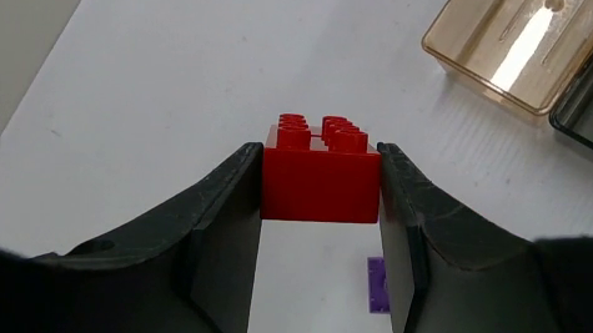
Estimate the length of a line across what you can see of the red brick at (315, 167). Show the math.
Actual span ≈ 2.9 cm
Opposite edges: (262, 166), (379, 170)
Span in pixels = √((379 - 262)² + (170 - 166)²) = 117 px
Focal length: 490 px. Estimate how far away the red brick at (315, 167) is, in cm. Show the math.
Distance from the camera = focal length · actual span / span in pixels = 490 · 2.9 / 117 = 12.1 cm
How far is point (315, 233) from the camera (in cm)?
34.5
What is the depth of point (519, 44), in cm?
32.1
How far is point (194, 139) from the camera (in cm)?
39.9
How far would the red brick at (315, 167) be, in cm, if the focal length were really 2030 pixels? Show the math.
Distance from the camera = focal length · actual span / span in pixels = 2030 · 2.9 / 117 = 50.3 cm
